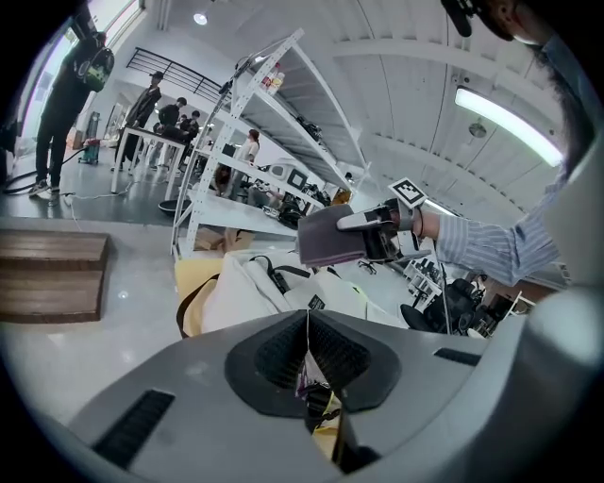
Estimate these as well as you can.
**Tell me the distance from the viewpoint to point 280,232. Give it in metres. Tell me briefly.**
In camera coordinates, point 280,232 has a depth of 1.35 metres.

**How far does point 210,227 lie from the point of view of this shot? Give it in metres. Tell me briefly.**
From the lens, point 210,227 is about 1.35 metres away.

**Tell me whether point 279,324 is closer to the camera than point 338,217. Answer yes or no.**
yes

